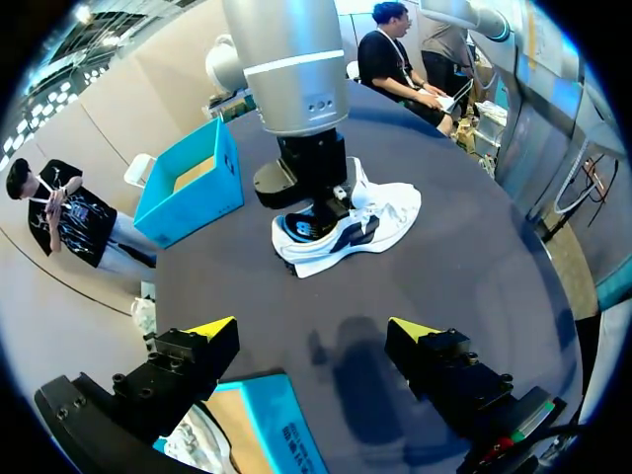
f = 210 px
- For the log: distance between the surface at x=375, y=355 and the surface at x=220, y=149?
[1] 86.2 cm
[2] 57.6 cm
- 2
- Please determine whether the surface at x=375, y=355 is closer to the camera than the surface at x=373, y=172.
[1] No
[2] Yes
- 2
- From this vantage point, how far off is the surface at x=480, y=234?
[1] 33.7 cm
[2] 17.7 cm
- 1
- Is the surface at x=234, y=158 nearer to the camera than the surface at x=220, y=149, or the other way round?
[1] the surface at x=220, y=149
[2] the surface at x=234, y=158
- 1
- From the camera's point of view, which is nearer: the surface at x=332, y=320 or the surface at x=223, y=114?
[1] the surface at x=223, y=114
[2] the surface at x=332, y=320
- 2
